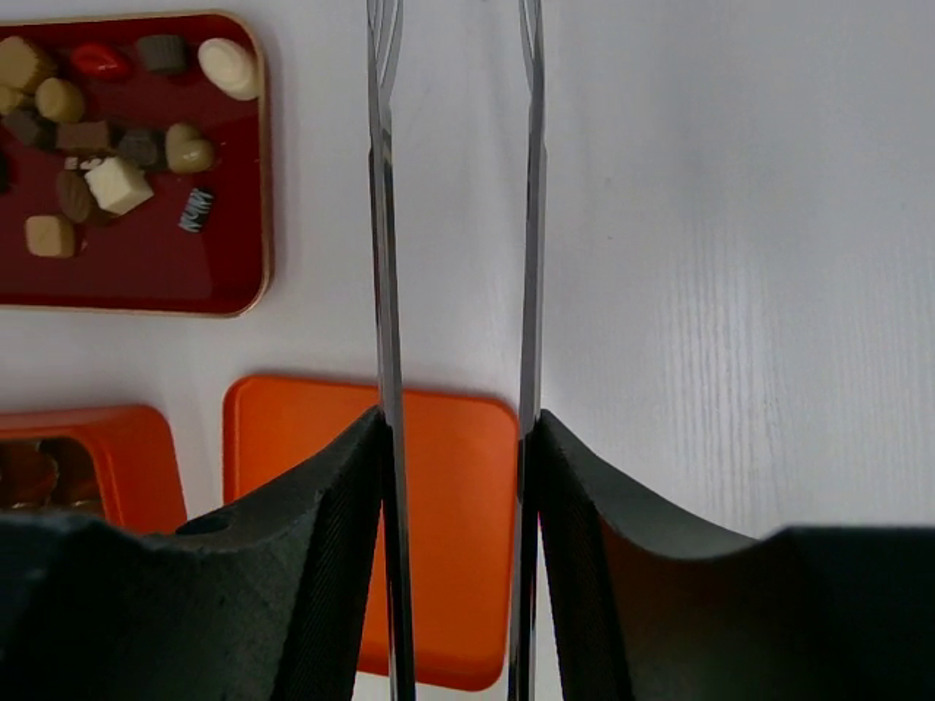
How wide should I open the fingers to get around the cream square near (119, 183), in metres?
About 0.030 metres.

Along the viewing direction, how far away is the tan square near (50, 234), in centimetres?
About 35.0 centimetres.

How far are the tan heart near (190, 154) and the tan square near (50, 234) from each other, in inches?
About 4.3 inches.

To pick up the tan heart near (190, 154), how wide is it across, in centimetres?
About 2.6 centimetres.

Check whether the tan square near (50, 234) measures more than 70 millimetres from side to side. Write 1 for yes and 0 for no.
0

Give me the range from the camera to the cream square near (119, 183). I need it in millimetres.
About 331 millimetres.

